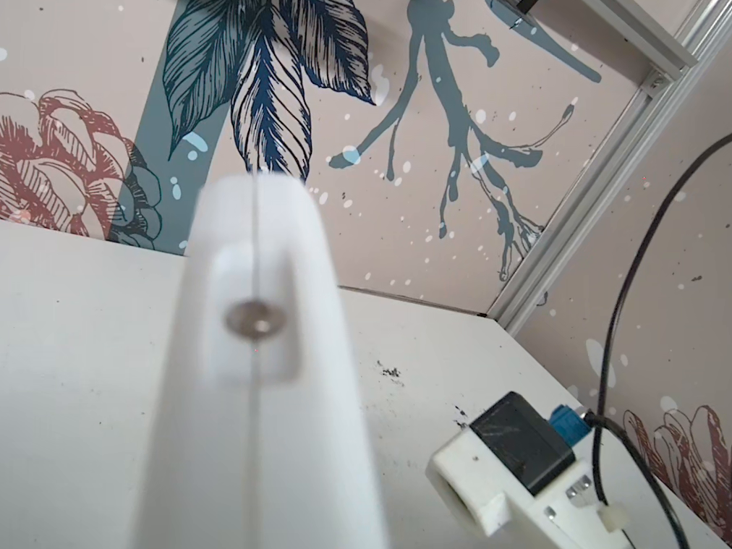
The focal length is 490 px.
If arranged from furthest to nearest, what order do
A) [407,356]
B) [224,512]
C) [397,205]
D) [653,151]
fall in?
[653,151] > [397,205] > [407,356] > [224,512]

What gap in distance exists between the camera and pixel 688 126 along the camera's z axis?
2.456 ft

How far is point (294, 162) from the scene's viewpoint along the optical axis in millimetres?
555

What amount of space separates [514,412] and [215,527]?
0.507 feet

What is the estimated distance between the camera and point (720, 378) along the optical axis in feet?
2.281

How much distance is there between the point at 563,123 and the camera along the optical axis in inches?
29.20

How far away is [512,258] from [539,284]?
0.190 ft

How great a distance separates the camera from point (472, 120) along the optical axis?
66.2cm

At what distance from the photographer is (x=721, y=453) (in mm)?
687

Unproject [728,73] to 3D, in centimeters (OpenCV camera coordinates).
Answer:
(44.9, -24.5, 72.4)

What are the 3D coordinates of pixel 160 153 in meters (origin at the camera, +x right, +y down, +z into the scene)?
(-0.211, -0.116, 0.463)

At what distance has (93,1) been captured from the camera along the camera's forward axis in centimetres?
36.4

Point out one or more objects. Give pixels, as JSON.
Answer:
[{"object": "remote control", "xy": [258, 451]}]

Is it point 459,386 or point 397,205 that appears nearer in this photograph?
point 459,386

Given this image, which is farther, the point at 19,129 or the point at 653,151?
the point at 653,151

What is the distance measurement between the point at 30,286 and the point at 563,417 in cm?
35.1

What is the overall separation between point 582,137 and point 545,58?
152 millimetres

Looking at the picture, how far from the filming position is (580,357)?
2.680ft
